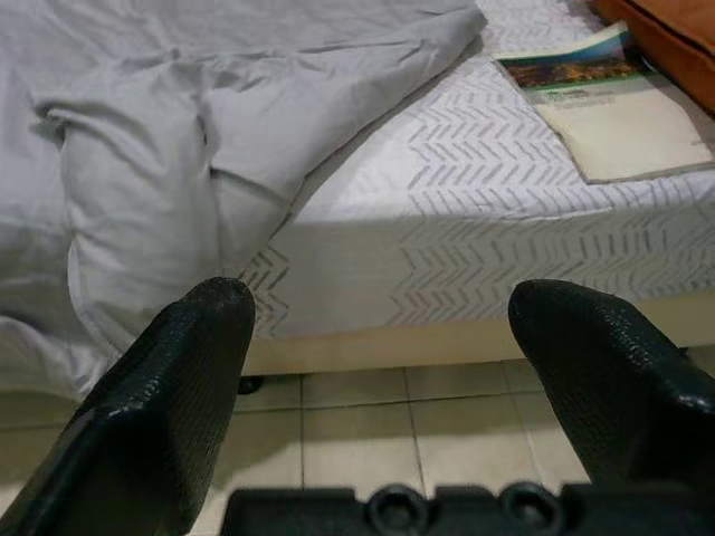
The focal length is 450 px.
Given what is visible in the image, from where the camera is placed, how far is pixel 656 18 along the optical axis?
0.57m

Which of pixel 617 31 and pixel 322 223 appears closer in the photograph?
pixel 322 223

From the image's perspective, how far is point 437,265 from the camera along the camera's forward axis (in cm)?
50.9

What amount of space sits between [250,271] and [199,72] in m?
0.23

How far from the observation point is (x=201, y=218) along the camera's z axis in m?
0.41

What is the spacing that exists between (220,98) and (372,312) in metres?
0.30

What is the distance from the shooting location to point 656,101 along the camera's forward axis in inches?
22.09

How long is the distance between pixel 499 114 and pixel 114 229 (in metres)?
0.44

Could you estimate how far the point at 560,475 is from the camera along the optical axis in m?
0.72

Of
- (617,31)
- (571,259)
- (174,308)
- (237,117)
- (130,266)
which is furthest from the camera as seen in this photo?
(617,31)

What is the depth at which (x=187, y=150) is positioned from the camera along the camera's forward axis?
40.8 cm

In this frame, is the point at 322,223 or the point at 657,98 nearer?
the point at 322,223

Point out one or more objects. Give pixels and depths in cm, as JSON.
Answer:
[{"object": "bare patterned mattress", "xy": [468, 211], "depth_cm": 47.1}]

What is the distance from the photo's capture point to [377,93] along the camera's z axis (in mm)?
501

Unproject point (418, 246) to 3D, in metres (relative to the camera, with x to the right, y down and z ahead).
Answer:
(0.067, -0.021, 0.489)

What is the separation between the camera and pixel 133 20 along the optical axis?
69.0cm

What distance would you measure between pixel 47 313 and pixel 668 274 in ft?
2.37

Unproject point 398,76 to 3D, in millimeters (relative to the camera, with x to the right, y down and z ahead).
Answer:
(49, -220, 524)
